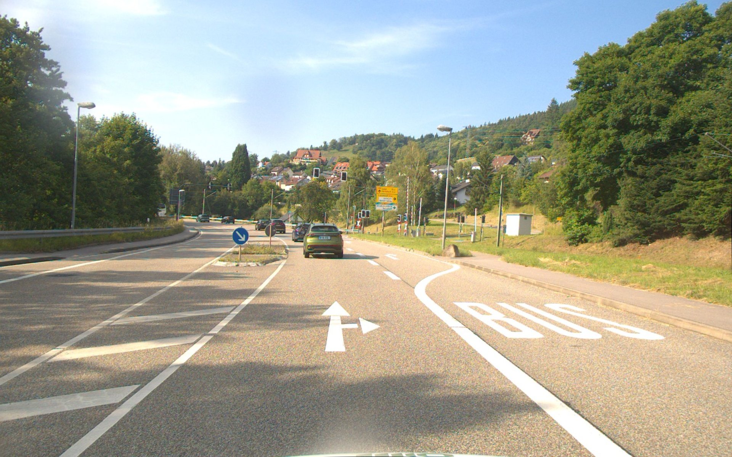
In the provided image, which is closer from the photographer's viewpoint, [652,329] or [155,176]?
[652,329]

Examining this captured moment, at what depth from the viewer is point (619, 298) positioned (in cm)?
1317

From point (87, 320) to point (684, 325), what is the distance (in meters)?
9.61

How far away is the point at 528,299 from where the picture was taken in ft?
44.8

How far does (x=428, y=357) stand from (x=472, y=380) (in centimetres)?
124

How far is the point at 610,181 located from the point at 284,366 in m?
52.2

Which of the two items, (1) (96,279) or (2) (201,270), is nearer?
(1) (96,279)

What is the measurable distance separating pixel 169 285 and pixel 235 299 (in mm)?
3537

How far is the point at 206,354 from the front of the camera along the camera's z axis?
752 cm

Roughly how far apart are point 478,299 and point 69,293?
8978 millimetres

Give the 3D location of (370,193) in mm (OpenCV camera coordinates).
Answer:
(-100, -2712, 55951)

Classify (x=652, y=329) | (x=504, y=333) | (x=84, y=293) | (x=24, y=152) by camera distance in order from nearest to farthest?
(x=504, y=333)
(x=652, y=329)
(x=84, y=293)
(x=24, y=152)

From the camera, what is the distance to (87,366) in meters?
6.82

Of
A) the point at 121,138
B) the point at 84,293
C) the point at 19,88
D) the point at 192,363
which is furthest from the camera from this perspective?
the point at 121,138

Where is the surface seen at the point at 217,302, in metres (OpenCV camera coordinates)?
(-3.08, 1.48, 12.31)

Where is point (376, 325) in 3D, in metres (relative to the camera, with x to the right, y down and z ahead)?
(0.07, 1.52, 9.72)

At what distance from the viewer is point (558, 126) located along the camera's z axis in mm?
61021

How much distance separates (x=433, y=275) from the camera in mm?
19525

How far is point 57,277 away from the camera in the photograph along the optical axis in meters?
17.4

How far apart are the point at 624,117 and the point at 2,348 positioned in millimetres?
52060

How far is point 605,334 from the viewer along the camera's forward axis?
370 inches

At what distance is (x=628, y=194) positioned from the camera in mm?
51323

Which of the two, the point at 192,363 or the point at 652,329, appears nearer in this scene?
the point at 192,363
